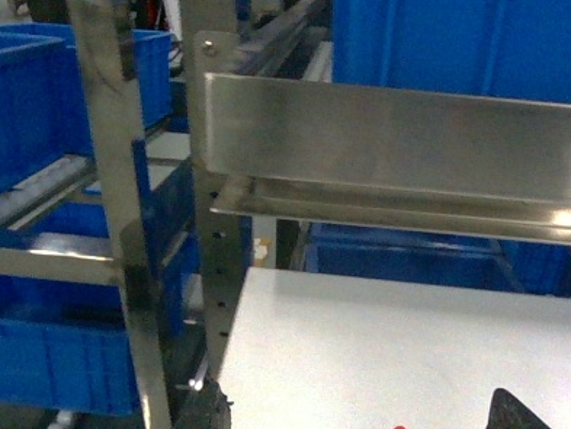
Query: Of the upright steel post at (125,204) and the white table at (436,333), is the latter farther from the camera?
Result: Nope.
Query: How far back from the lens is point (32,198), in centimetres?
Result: That's 78.9 cm.
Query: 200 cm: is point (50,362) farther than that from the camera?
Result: Nope.
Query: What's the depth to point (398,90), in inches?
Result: That's 15.2 in.
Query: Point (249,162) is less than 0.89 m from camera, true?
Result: Yep.
